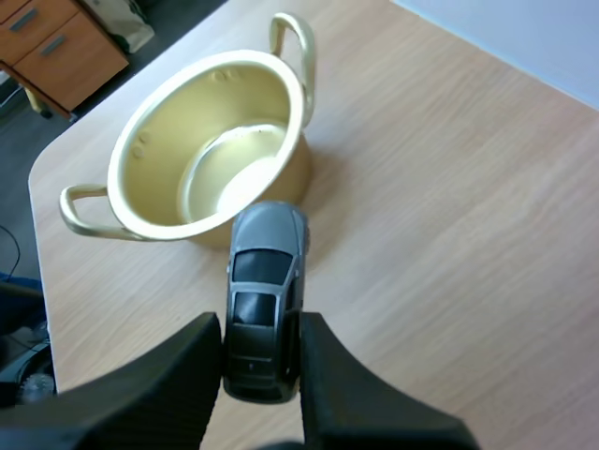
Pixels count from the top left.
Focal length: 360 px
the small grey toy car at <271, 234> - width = 0.024 m.
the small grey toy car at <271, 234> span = 0.063 m.
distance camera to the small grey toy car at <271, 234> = 0.115 m.
